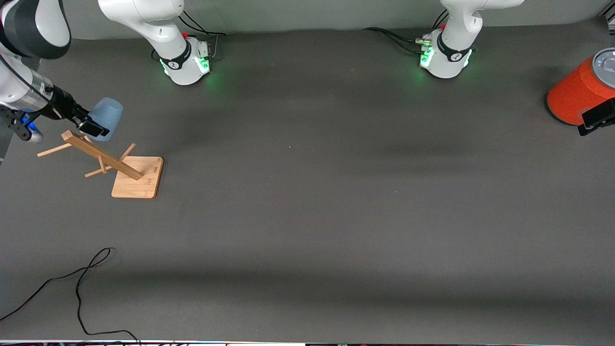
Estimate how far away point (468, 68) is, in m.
1.236
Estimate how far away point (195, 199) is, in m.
1.095
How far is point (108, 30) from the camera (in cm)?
136.5
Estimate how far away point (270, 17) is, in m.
1.288
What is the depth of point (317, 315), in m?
0.953
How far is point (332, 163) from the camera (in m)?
1.124
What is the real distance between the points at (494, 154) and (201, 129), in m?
1.073
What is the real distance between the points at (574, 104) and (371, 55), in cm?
72.6
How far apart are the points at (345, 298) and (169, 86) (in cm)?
104.4
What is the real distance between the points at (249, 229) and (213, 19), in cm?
89.2
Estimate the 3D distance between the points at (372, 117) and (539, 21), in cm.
82.9
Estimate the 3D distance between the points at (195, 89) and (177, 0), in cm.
37.0
